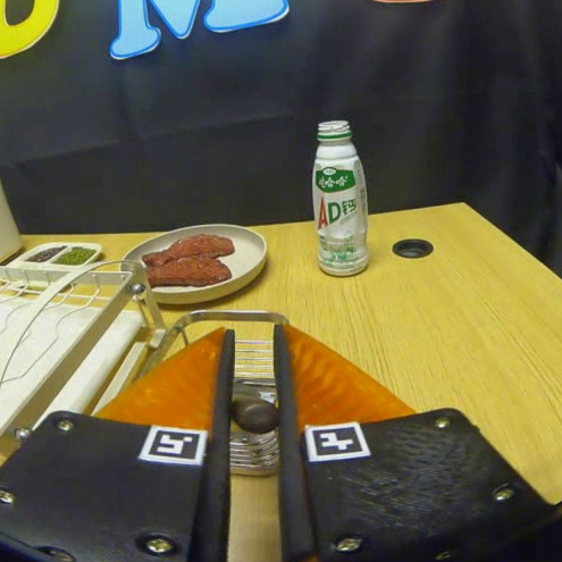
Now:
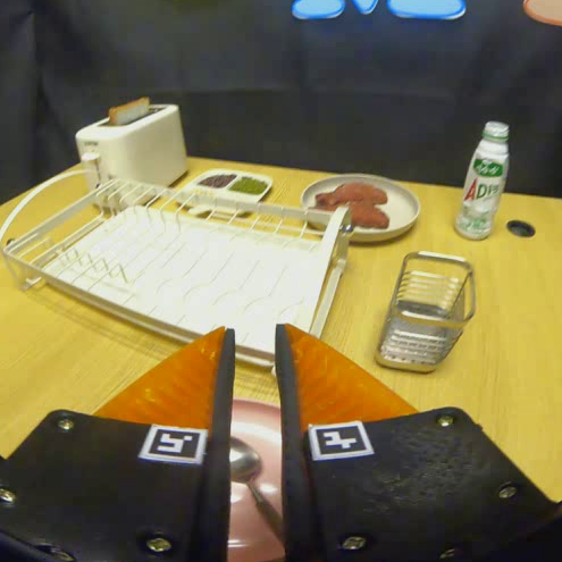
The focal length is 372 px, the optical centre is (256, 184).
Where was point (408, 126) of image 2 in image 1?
[249, 158]
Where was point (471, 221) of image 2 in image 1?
[335, 254]
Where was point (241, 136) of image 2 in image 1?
[79, 205]
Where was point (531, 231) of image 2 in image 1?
[428, 248]
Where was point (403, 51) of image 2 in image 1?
[231, 72]
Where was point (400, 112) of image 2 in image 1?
[236, 144]
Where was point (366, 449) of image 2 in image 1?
on the gripper
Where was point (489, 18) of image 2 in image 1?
[322, 13]
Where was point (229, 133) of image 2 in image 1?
[67, 203]
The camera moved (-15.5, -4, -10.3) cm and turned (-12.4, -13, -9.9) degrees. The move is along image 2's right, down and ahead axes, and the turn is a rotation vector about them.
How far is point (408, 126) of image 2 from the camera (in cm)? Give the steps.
Match in image 1: (249, 158)
Lens distortion: too large to triangulate
Depth by eye: about 69.2 cm
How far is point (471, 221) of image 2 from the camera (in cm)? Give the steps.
Match in image 1: (335, 254)
Lens distortion: too large to triangulate
Depth by eye: about 50.1 cm
